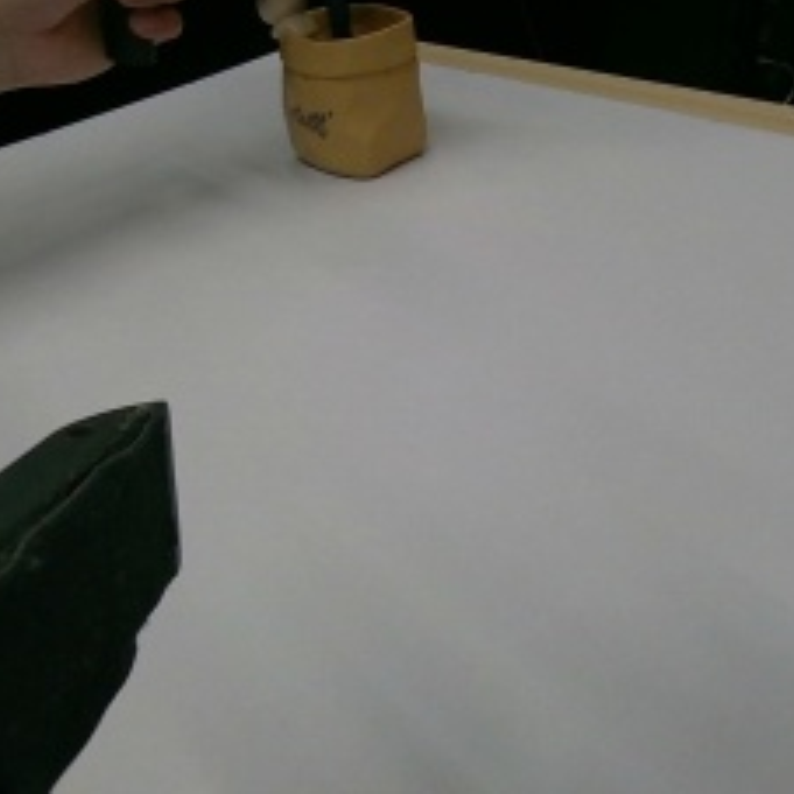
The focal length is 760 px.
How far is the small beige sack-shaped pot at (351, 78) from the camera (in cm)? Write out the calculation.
Physical size: about 7.1 cm
Edge pixels: (347, 41), (361, 176)
Size in the image = sqrt((361 - 347)^2 + (176 - 41)^2) = 136 px
Depth = focal length * physical size / size in the image = 760 * 7.1 / 136 = 39.7 cm
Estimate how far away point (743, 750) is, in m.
0.17
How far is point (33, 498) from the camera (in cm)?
6.6
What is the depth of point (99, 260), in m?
0.39
